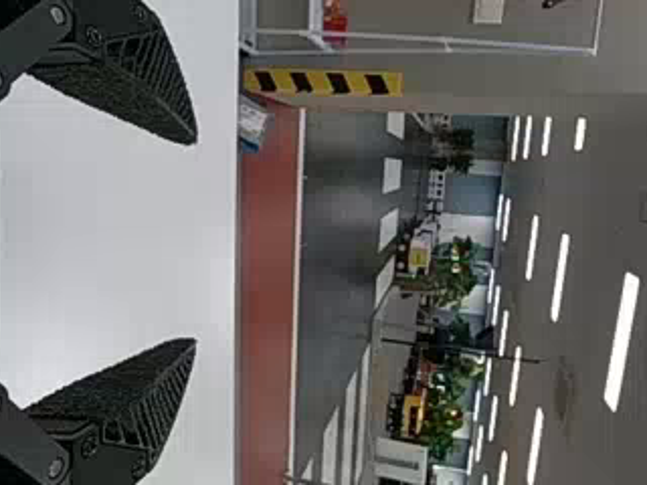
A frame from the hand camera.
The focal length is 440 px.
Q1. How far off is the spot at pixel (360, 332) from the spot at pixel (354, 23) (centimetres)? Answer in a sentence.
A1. In the real scene, the spot at pixel (354, 23) and the spot at pixel (360, 332) are separated by 469.8 cm, point to point.

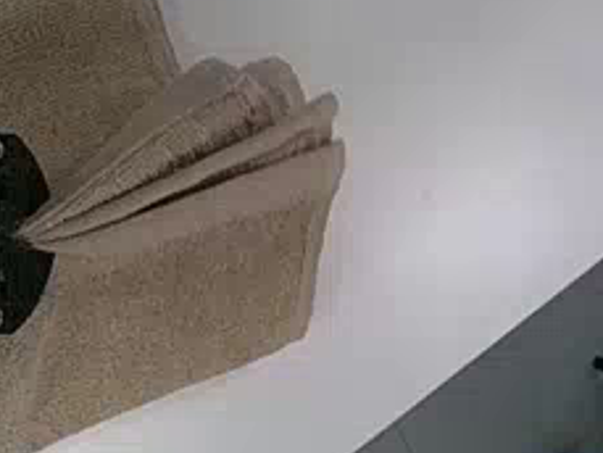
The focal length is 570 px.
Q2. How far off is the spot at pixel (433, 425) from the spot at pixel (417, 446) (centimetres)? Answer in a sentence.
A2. In the real scene, the spot at pixel (417, 446) and the spot at pixel (433, 425) are separated by 7.1 cm, point to point.

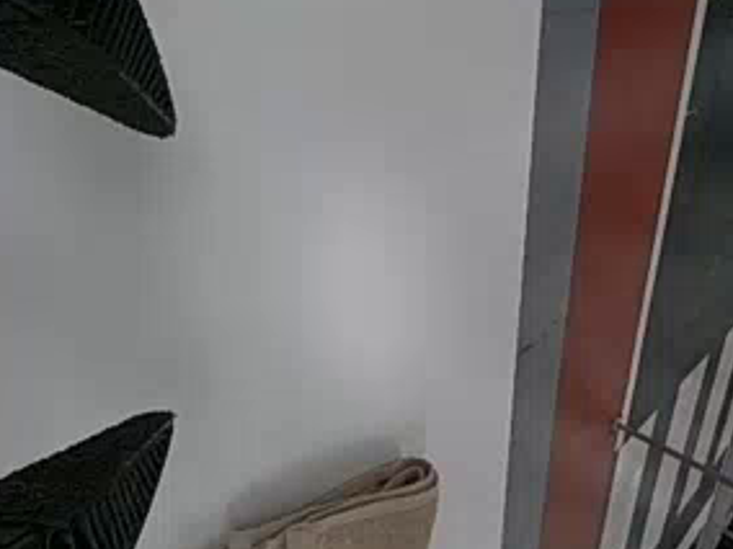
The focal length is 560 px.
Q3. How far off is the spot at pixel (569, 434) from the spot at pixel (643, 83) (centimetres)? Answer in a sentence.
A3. In the real scene, the spot at pixel (643, 83) and the spot at pixel (569, 434) are separated by 174.9 cm, point to point.

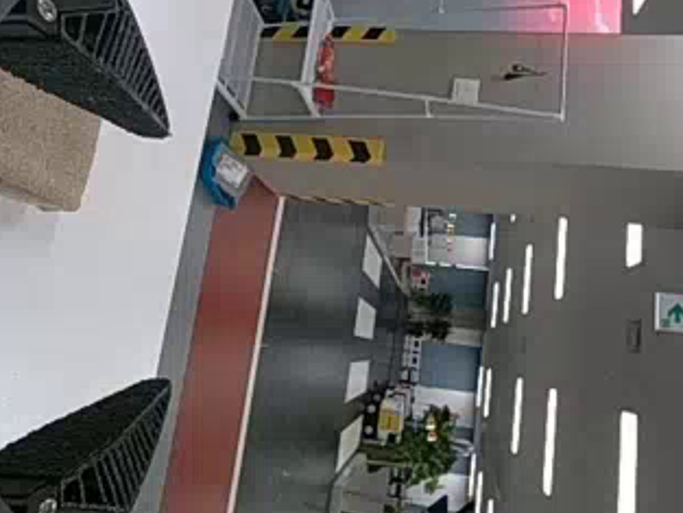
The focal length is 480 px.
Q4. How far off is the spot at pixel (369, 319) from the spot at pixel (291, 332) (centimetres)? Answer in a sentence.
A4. In the real scene, the spot at pixel (291, 332) and the spot at pixel (369, 319) are separated by 441.1 cm, point to point.

